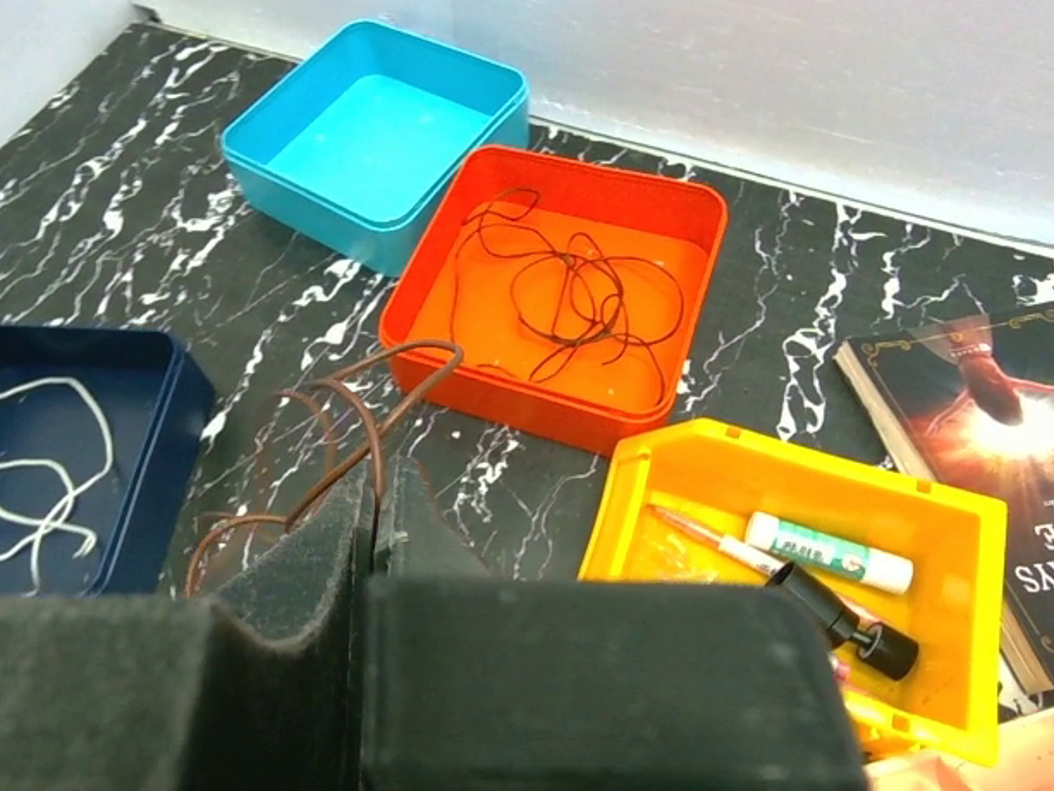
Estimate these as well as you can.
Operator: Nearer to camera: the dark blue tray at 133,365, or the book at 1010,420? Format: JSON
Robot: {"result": "book"}
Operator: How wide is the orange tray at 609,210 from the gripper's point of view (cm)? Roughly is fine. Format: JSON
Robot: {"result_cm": 19}
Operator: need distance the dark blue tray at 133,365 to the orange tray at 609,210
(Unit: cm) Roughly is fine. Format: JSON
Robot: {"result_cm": 36}
